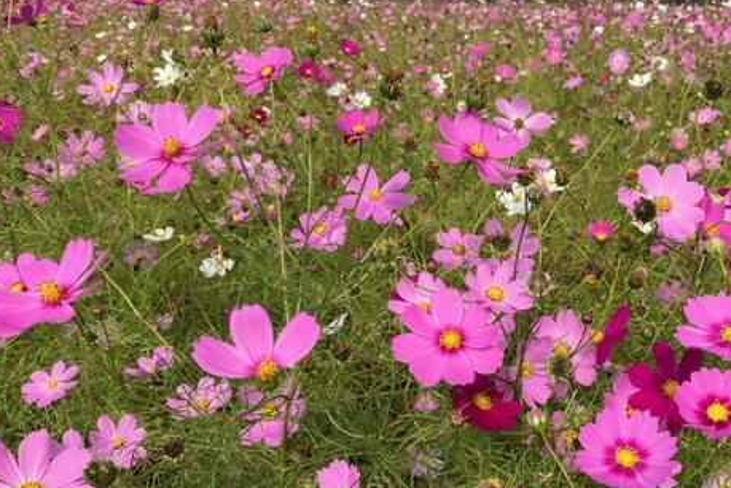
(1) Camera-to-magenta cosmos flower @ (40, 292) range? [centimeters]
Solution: Depth: 58 cm.
